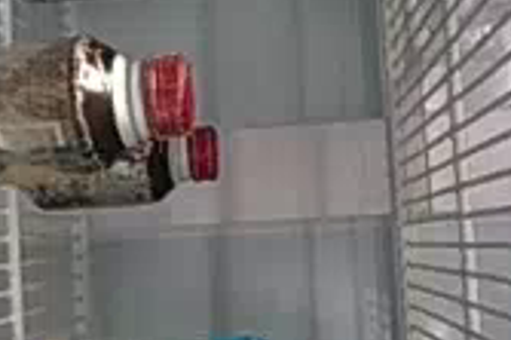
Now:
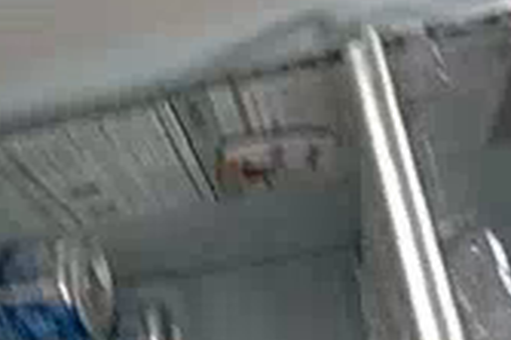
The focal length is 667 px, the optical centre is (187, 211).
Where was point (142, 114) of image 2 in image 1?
out of view
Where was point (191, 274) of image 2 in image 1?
out of view
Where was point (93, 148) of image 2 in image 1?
out of view
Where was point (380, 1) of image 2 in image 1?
out of view
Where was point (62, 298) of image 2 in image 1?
out of view
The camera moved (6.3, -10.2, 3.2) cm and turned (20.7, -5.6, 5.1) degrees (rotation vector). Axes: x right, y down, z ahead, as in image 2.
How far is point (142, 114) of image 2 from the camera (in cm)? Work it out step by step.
Match in image 1: out of view, so can't triangulate
Depth ~ 36.1 cm
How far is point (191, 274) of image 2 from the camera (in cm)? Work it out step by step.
Match in image 1: out of view, so can't triangulate
Depth ~ 60.6 cm
